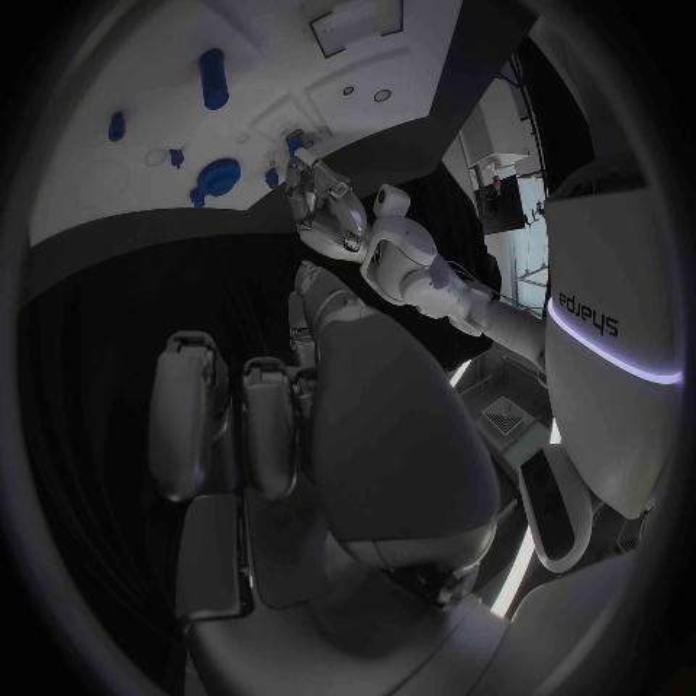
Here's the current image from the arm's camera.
point 268,142 camera distance:
19 centimeters.
point 360,186 depth value:
52 centimeters.
distant one of point 419,187, point 445,338:
Point 445,338.
point 490,183 depth from viewpoint:
108 centimeters.
measured depth of point 489,196:
111 centimeters.
distance from point 445,338 to point 490,183:
112 centimeters.
